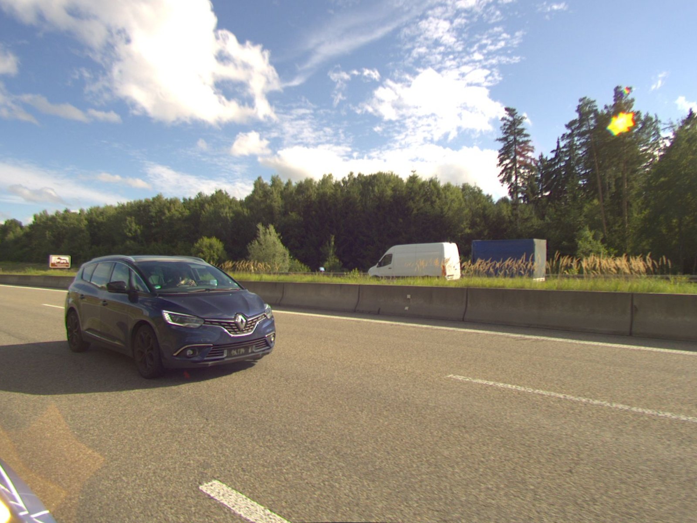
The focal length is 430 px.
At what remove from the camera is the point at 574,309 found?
919 centimetres

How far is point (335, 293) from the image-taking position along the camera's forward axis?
45.1ft

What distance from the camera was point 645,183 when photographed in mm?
50817

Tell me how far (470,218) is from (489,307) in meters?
58.0

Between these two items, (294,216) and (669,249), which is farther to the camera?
(294,216)

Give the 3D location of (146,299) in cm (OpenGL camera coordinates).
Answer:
(-350, -64, -756)

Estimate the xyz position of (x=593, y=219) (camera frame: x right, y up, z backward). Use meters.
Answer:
(33.61, 5.62, -59.57)

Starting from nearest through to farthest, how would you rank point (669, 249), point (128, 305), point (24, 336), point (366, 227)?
1. point (128, 305)
2. point (24, 336)
3. point (669, 249)
4. point (366, 227)

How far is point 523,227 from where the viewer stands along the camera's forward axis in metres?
60.7

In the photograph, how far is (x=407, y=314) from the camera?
11748 mm

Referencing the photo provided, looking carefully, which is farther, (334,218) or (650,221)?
(334,218)

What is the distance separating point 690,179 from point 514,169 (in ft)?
73.2

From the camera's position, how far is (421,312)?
1148 centimetres

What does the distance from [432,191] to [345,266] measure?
19336 millimetres

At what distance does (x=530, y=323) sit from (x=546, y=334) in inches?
39.2

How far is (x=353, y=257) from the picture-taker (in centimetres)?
7310

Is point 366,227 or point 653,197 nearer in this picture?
point 653,197

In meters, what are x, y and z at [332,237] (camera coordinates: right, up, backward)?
(-2.68, 3.91, -74.04)

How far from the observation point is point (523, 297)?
9.89 m

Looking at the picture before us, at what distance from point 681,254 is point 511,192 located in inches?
907

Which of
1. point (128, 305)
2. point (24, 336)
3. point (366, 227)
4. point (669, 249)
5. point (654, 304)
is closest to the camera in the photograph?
point (128, 305)

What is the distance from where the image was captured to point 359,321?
36.2 feet

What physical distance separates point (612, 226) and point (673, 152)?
568 inches
